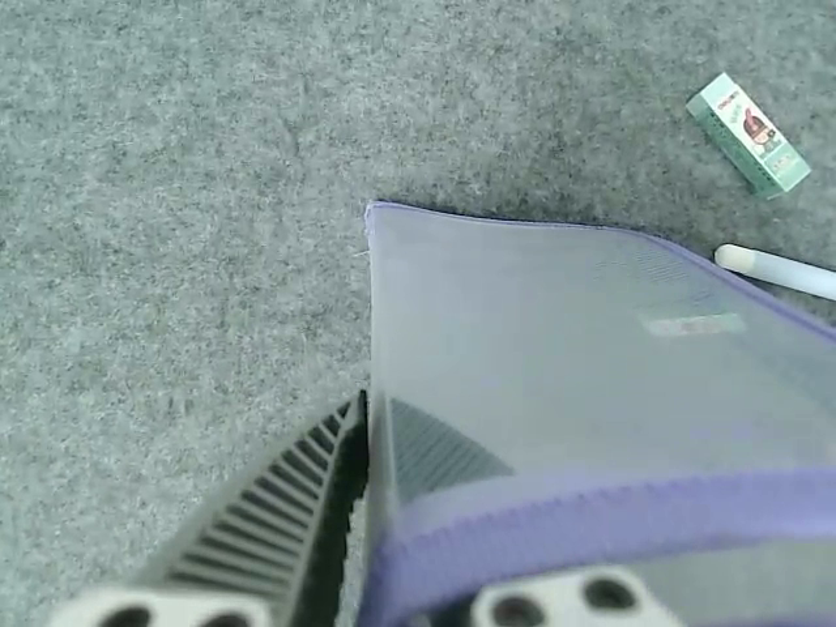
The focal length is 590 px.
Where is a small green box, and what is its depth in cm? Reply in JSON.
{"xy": [726, 114], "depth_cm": 26.2}
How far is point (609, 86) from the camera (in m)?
0.276
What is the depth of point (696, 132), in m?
0.277
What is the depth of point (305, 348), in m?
0.269
